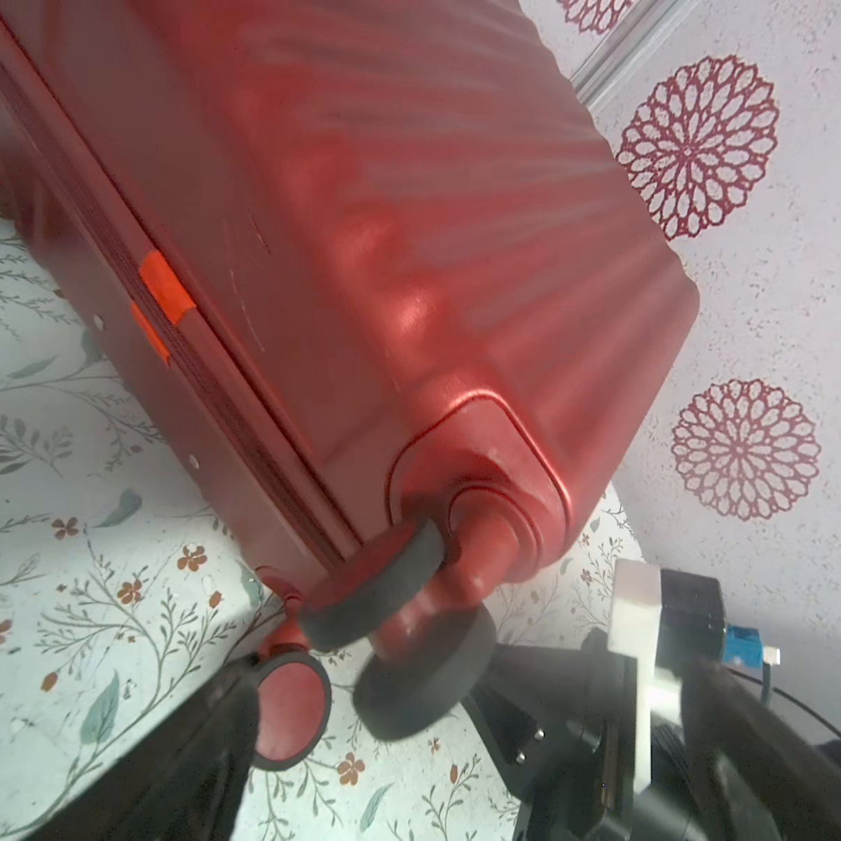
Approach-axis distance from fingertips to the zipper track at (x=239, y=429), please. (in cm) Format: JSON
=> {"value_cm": 11.6}
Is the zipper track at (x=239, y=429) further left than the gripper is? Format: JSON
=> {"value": true}
